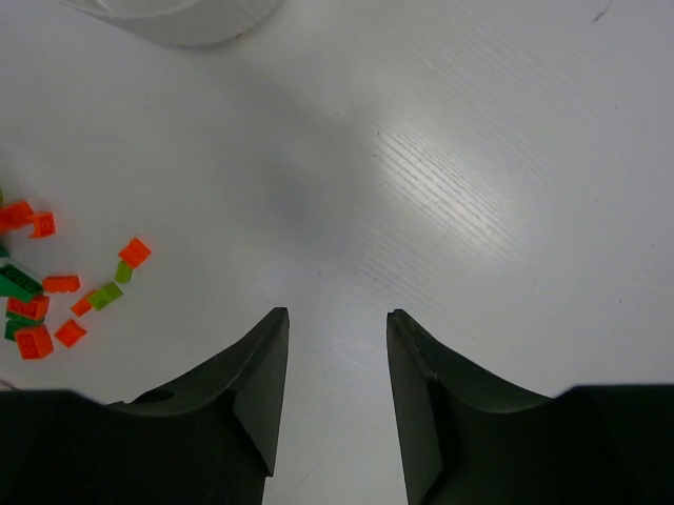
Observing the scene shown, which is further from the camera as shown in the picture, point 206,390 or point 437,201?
point 437,201

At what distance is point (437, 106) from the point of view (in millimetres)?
271

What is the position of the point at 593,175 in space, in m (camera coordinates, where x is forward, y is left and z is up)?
(0.281, -0.170, 0.056)

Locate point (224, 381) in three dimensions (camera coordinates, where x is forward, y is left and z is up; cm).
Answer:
(8.4, 2.4, -2.5)

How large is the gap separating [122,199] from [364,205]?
0.173 m

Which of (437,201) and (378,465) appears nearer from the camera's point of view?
(437,201)

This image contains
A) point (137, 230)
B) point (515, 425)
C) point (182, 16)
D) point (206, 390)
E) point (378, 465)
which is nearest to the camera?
point (515, 425)

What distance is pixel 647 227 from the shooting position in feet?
0.953

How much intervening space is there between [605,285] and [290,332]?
0.783 feet

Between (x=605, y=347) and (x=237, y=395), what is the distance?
331 millimetres

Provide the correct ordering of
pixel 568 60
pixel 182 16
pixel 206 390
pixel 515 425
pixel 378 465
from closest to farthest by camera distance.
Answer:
pixel 515 425
pixel 206 390
pixel 182 16
pixel 568 60
pixel 378 465

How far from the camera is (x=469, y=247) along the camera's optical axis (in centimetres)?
29.8

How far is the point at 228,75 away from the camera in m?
0.268

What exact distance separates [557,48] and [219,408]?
0.292 metres

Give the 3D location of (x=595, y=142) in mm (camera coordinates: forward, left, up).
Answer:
(275, -168, 77)

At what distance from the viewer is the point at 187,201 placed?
29.3 centimetres

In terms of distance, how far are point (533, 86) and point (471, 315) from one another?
164 millimetres

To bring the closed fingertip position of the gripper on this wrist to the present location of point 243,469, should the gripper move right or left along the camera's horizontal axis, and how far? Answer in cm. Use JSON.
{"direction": "left", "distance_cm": 1.7}

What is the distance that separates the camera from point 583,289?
0.305 meters

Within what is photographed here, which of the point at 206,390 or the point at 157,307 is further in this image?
the point at 157,307

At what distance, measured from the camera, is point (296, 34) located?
260 millimetres

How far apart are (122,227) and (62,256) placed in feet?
0.179

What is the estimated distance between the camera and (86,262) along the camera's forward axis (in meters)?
0.308

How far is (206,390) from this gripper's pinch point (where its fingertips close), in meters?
0.074

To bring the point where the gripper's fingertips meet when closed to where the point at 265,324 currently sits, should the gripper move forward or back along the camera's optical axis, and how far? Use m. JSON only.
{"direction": "back", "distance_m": 0.022}

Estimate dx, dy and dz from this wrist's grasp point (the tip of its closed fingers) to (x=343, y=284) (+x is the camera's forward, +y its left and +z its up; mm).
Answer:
(160, -2, 1)

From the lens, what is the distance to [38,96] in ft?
0.900
